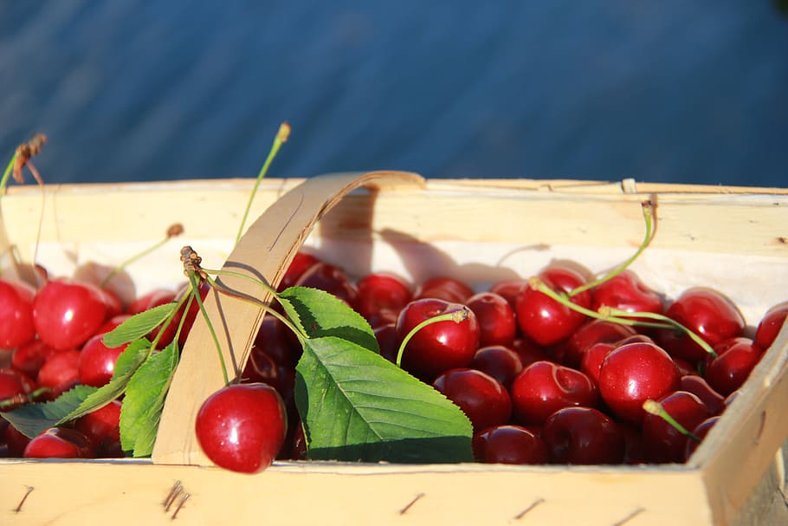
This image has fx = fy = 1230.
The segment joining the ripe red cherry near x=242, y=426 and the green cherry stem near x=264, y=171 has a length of 0.11 meters.
